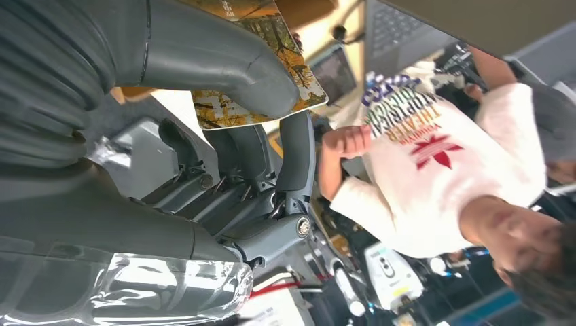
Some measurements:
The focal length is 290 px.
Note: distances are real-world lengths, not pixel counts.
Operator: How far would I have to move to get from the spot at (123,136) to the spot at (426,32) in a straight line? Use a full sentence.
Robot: The estimated distance from the spot at (426,32) to the spot at (123,136) is 1.353 m.
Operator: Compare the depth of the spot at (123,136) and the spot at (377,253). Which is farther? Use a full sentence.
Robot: Between the spot at (123,136) and the spot at (377,253), the object deeper in the scene is the spot at (377,253).
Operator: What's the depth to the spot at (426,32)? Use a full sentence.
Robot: The image puts the spot at (426,32) at a depth of 0.568 m.
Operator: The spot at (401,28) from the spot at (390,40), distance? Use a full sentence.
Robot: As the crow flies, the spot at (401,28) to the spot at (390,40) is 0.026 m.
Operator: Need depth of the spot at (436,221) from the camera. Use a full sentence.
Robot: The spot at (436,221) appears at a camera distance of 0.753 m.
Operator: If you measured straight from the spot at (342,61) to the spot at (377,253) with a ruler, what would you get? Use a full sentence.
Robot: Measured in 3D, the distance from the spot at (342,61) to the spot at (377,253) is 1.612 m.
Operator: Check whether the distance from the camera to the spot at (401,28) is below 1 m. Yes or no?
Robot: yes
